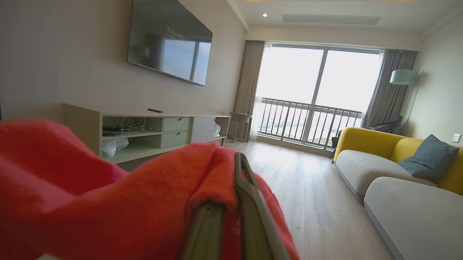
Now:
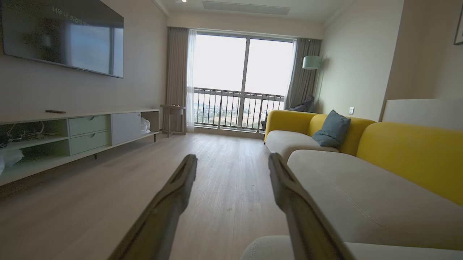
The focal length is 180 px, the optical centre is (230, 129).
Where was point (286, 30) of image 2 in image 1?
[373, 41]
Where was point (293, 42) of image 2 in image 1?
[380, 54]
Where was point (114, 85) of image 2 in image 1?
[194, 91]
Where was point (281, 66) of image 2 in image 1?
[361, 80]
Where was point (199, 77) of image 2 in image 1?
[268, 87]
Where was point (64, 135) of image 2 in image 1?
[159, 130]
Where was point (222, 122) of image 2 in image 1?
[285, 134]
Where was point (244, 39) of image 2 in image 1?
[321, 51]
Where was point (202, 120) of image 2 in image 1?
[265, 130]
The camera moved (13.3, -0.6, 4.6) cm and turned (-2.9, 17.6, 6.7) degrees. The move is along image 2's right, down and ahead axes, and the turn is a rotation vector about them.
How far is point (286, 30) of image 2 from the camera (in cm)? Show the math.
Same point in image 1: (373, 41)
Lens distortion: small
Without the rotation = (373, 41) rotated by (2.9, -17.6, -6.7) degrees = (292, 33)
Shift in x = 292 - 286 = 6 px, too small to triangulate
Estimated depth ≈ 316.3 cm
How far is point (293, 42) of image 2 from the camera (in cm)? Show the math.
Same point in image 1: (380, 54)
Lens distortion: small
Without the rotation = (380, 54) rotated by (2.9, -17.6, -6.7) degrees = (297, 45)
Shift in x = 297 - 293 = 4 px, too small to triangulate
Estimated depth ≈ 328.4 cm
